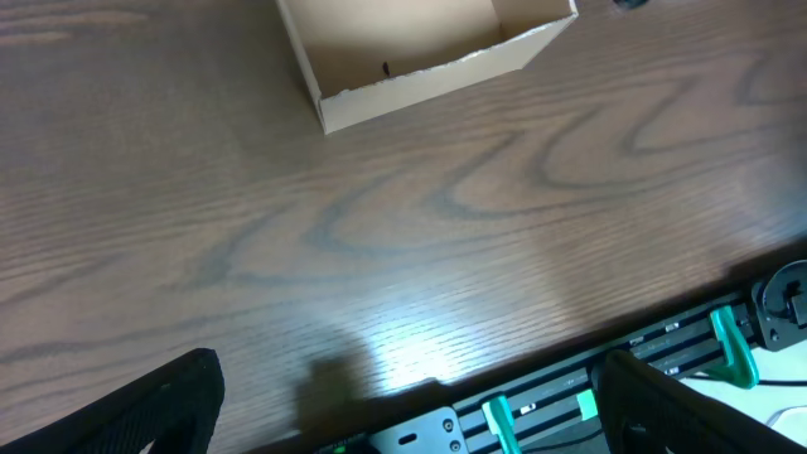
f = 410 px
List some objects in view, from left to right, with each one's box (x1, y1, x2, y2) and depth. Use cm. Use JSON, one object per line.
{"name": "open cardboard box", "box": [277, 0, 578, 134], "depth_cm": 35.9}
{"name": "teal plastic clamp", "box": [482, 395, 521, 454], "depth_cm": 34.8}
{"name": "teal plastic clamp", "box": [706, 306, 759, 390], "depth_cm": 37.5}

